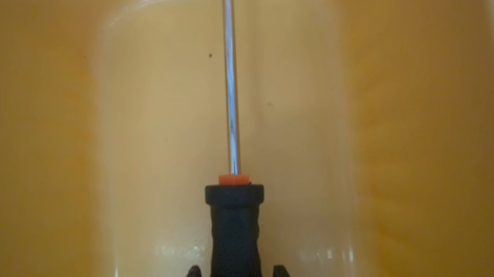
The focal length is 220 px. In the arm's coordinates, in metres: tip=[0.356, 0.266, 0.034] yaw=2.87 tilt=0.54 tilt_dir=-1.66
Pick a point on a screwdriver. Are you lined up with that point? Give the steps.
Screwdriver: pixel (233, 234)
Going straight down, the gripper lands at: (236, 276)
Offset right in the image ≈ 0.000 m
Offset up in the image ≈ 0.021 m
Image right, in the arm's axes = (cos(yaw), sin(yaw)) = (cos(2.87), sin(2.87)) = (-0.963, 0.268)
Image up, in the arm's axes = (-sin(yaw), cos(yaw)) = (-0.268, -0.963)
Move = offset right × image right + offset up × image up = 0.000 × (-0.963, 0.268) + 0.021 × (-0.268, -0.963) = (-0.006, -0.020) m
New position = tip + move = (0.356, 0.266) + (-0.006, -0.020) = (0.350, 0.246) m
Distance to move = √((-0.006)² + (-0.020)²) = 0.021 m
Lined up (within 0.02 m)? 0.021 ≥ 0.02, so no
